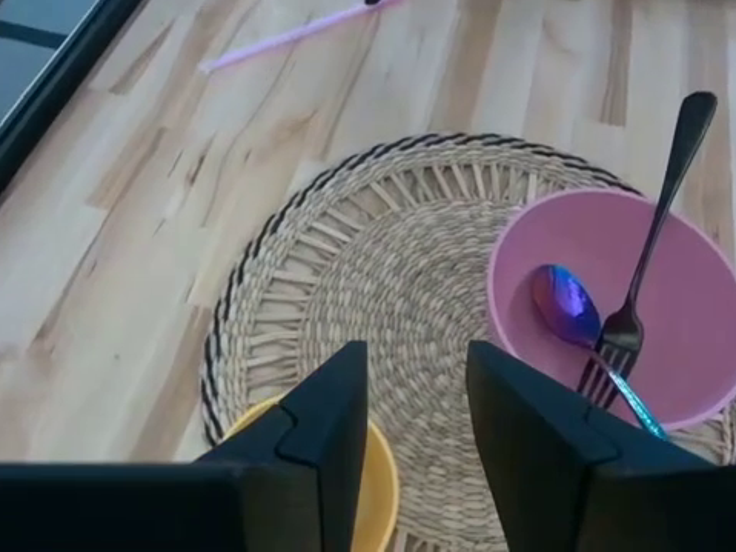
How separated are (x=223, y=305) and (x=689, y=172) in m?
0.393

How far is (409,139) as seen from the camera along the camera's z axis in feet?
1.380

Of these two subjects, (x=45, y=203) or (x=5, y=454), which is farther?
(x=45, y=203)

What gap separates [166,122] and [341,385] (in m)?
0.432

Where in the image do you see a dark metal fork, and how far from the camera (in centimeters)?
(624, 329), 30.8 centimeters

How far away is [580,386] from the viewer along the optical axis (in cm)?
31.2

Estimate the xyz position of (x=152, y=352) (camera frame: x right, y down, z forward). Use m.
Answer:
(-0.151, 0.054, 0.351)

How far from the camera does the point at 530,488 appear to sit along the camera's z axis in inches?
2.87

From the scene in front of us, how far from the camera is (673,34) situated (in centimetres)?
48.5

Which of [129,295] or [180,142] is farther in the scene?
[180,142]

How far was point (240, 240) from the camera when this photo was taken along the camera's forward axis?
390 mm

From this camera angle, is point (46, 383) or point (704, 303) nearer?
point (704, 303)

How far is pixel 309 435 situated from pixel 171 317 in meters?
0.328

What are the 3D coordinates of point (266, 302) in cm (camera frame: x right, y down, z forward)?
(-7.3, 1.9, 36.3)

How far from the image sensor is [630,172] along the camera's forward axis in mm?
412

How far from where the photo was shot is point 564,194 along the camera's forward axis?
1.031 feet

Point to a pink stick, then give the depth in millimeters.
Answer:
(292, 34), 491 millimeters

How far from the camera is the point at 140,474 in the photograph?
0.035 metres

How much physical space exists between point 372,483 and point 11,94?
0.462m
